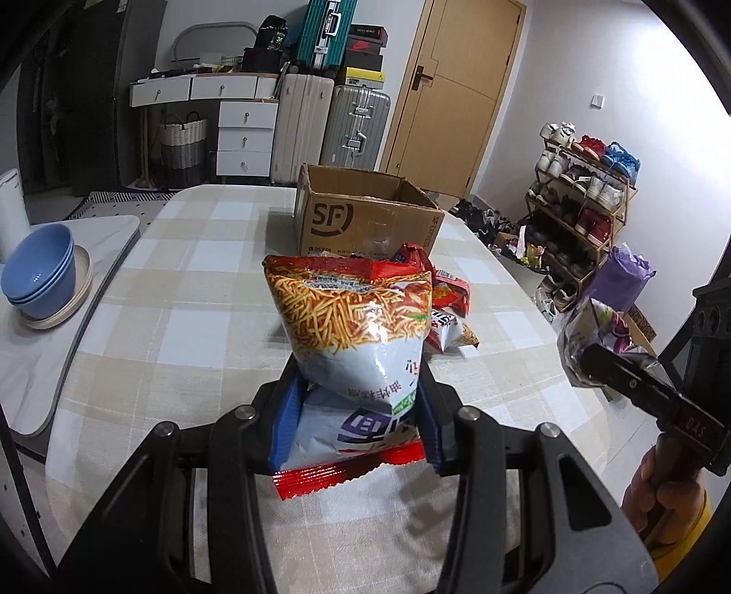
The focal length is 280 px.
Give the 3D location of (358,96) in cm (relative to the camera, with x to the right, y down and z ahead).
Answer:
(-0.6, -144.5, 174.1)

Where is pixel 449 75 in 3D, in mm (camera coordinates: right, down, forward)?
(1002, -2368, 2309)

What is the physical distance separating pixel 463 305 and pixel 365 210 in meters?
0.22

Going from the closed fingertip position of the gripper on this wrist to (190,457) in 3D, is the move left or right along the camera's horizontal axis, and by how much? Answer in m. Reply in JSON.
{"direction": "left", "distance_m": 0.051}

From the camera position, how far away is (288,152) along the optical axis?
6.333ft

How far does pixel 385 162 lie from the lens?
291.9 centimetres

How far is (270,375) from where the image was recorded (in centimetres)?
29.0

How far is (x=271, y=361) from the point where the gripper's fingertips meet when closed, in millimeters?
208

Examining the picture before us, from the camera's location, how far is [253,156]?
187.7 centimetres

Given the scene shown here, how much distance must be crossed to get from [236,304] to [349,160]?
204.1 cm

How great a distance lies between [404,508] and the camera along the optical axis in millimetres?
199

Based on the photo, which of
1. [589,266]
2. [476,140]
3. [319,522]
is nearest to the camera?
[319,522]

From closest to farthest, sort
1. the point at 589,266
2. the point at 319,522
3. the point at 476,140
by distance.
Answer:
the point at 319,522
the point at 589,266
the point at 476,140

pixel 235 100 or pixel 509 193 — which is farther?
pixel 509 193

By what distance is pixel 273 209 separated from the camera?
0.60 metres

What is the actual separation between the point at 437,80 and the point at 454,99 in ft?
1.04

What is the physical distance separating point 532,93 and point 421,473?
3651 mm

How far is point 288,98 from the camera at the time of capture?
1637 millimetres

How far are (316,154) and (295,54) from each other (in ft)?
2.91

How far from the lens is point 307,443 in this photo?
92mm

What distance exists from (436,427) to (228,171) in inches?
91.23

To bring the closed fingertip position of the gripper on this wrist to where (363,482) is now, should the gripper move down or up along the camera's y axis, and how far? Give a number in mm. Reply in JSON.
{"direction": "down", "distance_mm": 147}

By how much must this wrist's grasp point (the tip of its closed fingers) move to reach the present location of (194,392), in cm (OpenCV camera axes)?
(-17.7, 7.7, 11.6)

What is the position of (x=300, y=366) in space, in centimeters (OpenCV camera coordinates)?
(-2.3, 3.0, 10.4)

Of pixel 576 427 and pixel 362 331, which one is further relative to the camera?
pixel 576 427

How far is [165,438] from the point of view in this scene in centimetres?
6.2

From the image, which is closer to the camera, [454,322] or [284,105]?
[454,322]
